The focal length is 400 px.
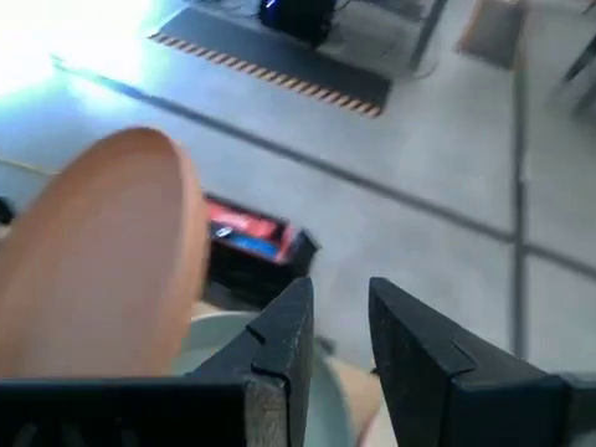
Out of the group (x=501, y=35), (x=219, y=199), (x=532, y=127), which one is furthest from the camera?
(x=501, y=35)

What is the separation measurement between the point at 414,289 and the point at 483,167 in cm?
107.2

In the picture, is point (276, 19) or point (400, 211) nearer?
point (400, 211)

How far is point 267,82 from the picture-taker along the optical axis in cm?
245.2

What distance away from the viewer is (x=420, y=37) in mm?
2900

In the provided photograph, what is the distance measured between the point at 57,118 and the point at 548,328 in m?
2.446

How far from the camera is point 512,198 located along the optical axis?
220.2cm

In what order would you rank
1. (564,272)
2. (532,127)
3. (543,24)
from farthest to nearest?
(543,24) → (532,127) → (564,272)

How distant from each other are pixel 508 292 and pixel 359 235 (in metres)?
0.719

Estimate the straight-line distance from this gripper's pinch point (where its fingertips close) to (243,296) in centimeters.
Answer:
121.8

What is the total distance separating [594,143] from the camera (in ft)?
8.924

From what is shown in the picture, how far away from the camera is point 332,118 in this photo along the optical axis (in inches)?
92.54

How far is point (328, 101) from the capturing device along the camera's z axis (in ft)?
8.037

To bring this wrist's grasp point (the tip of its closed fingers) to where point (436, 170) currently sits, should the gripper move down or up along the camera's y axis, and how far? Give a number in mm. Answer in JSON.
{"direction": "up", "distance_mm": 314}

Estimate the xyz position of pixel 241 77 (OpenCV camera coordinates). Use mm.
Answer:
(-338, -881, 2430)

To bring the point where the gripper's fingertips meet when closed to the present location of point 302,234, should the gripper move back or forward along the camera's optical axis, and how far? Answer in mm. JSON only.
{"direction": "forward", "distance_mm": 1112}

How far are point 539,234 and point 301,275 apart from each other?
1543 mm

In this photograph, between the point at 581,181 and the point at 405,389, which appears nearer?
the point at 405,389

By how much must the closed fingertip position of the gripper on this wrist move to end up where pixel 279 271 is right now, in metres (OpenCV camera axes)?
(-0.064, 0.120, 1.061)

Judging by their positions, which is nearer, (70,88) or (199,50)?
(70,88)

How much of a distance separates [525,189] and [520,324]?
3.069 feet

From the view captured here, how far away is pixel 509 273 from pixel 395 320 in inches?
80.01

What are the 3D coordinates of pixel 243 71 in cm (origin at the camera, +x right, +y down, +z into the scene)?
(-33.1, -93.9, 248.4)

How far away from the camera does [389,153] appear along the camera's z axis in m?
2.245

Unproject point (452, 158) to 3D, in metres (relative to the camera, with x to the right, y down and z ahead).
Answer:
(0.909, -0.383, 2.330)

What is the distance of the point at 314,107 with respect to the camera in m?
2.380

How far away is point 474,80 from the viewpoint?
9.744ft
